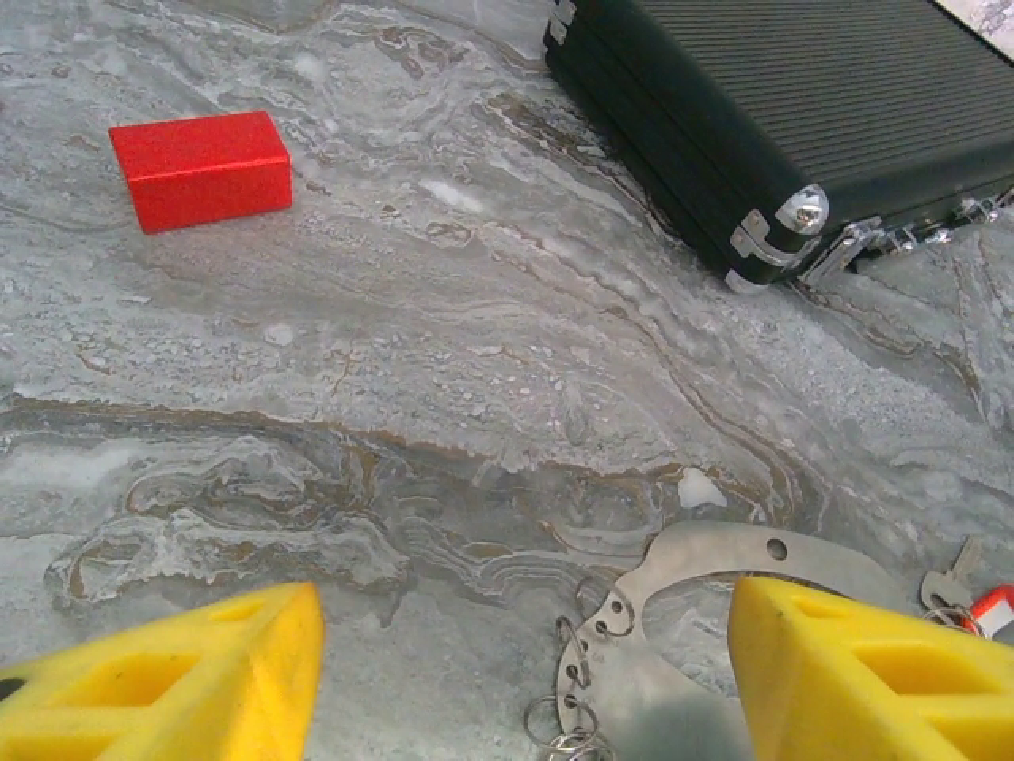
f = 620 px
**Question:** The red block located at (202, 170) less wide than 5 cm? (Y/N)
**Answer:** Y

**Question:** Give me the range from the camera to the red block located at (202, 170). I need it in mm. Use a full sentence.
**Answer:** The red block located at (202, 170) has a depth from the camera of 236 mm.

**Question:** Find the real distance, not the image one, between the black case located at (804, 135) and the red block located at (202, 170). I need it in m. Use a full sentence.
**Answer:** distance from the black case located at (804, 135) to the red block located at (202, 170) is roughly 0.262 m

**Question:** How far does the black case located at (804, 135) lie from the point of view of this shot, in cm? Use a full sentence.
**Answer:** The camera sees the black case located at (804, 135) at a depth of 28.7 cm.

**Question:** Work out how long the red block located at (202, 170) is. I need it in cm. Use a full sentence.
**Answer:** Measured end to end, the red block located at (202, 170) is approximately 5.9 cm.

